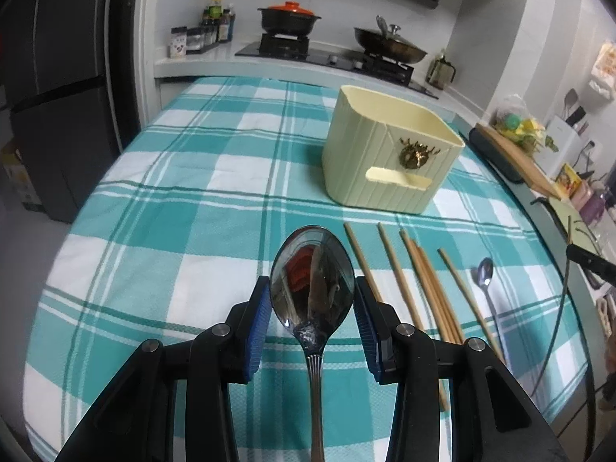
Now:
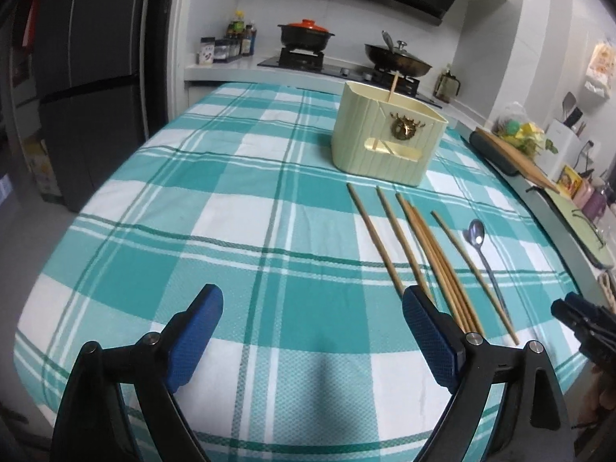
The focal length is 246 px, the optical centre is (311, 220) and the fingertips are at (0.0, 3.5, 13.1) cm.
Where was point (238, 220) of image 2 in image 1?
[216, 298]
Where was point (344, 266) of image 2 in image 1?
[345, 348]
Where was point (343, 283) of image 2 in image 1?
[345, 370]
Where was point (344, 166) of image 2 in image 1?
[340, 197]
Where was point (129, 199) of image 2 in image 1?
[92, 266]
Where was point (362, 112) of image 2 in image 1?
[366, 137]
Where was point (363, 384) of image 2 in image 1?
out of view
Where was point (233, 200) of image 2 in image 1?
[209, 265]
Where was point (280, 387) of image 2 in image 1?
out of view
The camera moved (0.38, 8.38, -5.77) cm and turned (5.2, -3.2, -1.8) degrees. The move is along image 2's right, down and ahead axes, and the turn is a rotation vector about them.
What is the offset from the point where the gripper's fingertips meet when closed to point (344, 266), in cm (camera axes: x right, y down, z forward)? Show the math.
Same point in image 1: (345, 348)
Lens distortion: too large to triangulate
Estimated depth ≈ 23.6 cm
Right of the camera ≈ 3.3 cm
Down from the camera ≈ 4.5 cm
Offset = (right, down, depth) - fingertips = (3.3, 4.5, 23.6) - (0.0, 3.5, 13.1) = (3.3, 1.0, 10.5) cm
Between the fingers? no
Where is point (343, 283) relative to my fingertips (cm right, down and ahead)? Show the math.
Same point in image 1: (345, 370)
Lens distortion: too large to triangulate
Estimated depth ≈ 22.0 cm
Right of the camera ≈ 3.0 cm
Down from the camera ≈ 5.8 cm
Offset = (right, down, depth) - fingertips = (3.0, 5.8, 22.0) - (0.0, 3.5, 13.1) = (3.0, 2.3, 8.9) cm
Between the fingers? no
